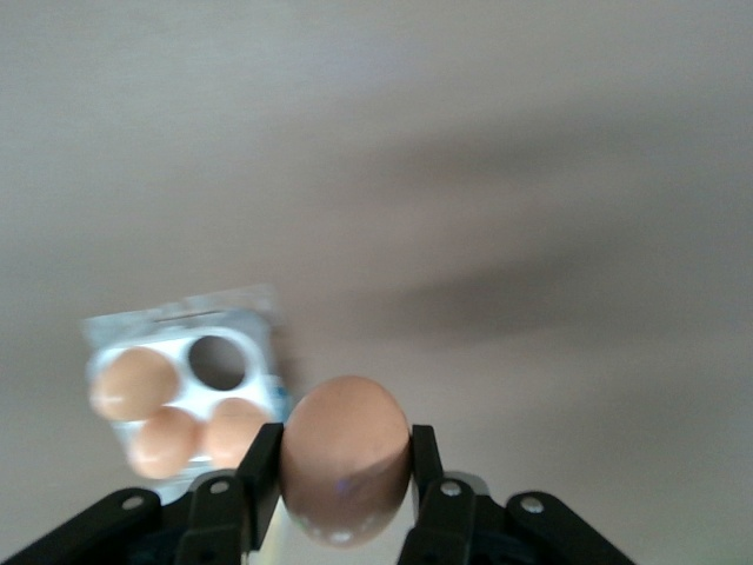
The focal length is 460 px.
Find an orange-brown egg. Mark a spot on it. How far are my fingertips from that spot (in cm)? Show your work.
Where the fingertips would meet: at (349, 450), depth ≈ 16.4 cm
Orange-brown egg: at (166, 441), depth ≈ 26.9 cm
Forward = object depth - fingertip depth = 26.9 - 16.4 = 10.5 cm
Right of the fingertips ≈ -11.6 cm
Down from the fingertips ≈ 3.4 cm
Distance = √(forward² + right² + down²) = √(10.5² + (-11.6)² + 3.4²) = 16.0 cm
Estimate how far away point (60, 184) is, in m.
0.268
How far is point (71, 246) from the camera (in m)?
0.283
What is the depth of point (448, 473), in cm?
12.4
